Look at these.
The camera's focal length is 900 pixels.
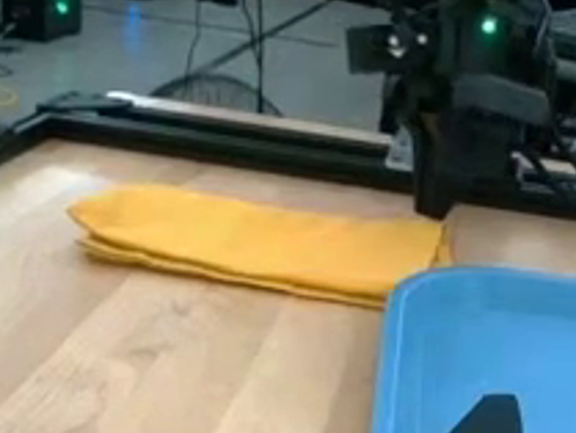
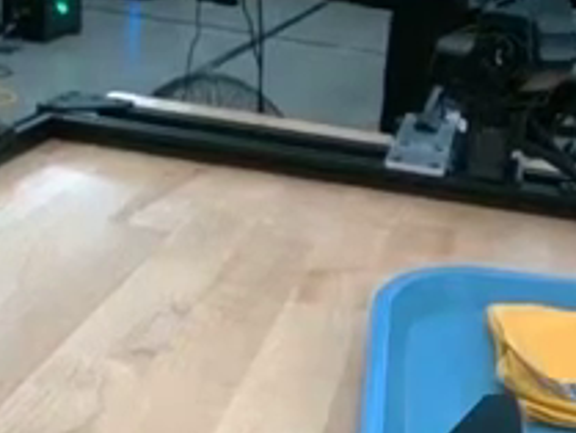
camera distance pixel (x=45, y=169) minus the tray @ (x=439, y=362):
0.238 metres.
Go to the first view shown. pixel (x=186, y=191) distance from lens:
0.674 metres.
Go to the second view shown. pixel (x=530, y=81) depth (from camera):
0.698 metres.
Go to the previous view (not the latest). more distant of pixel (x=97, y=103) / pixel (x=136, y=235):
Pixel (x=97, y=103).
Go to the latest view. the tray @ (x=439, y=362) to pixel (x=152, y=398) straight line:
0.150 metres.
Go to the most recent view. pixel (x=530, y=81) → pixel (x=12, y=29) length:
4.339 metres.
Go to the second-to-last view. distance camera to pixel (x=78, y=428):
0.409 metres.
